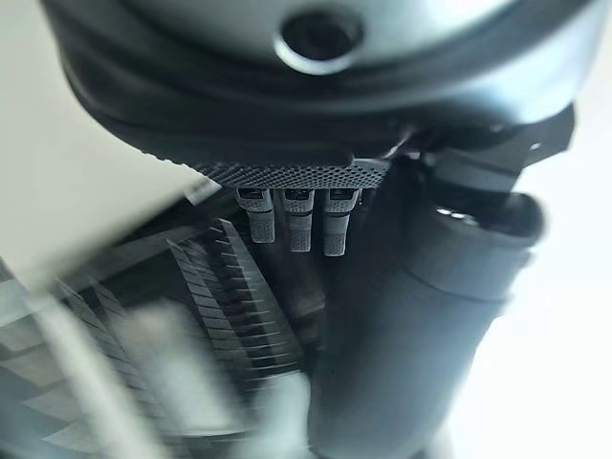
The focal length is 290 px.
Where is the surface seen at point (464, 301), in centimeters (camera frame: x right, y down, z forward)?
(3.6, 1.5, 7.2)

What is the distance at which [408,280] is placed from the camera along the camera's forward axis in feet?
0.248

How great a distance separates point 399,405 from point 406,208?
0.057 metres

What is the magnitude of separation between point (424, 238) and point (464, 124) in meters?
0.026

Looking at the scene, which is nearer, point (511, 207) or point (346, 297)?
point (511, 207)

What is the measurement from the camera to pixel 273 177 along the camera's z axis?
0.300ft

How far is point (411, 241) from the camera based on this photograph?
0.237 ft

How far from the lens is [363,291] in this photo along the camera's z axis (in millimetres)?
83

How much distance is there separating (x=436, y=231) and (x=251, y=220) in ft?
0.366

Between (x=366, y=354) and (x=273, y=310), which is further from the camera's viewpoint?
(x=273, y=310)

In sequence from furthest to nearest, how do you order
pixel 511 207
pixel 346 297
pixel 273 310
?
1. pixel 273 310
2. pixel 346 297
3. pixel 511 207

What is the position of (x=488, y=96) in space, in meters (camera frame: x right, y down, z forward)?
(0.027, -0.024, 0.047)

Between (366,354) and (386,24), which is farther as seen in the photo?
(366,354)

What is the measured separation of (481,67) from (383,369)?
0.074 meters

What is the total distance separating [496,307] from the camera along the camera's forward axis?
0.073 metres

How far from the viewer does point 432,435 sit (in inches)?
3.76

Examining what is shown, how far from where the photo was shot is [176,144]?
0.057 meters

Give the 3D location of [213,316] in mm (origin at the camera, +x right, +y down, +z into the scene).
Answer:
(-179, 126, 489)

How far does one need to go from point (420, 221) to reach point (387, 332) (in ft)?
0.104

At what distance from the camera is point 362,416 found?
0.285ft

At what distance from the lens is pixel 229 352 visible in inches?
19.77

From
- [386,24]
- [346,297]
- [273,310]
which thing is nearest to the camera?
[386,24]

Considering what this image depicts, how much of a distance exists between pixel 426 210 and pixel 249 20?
0.051 meters
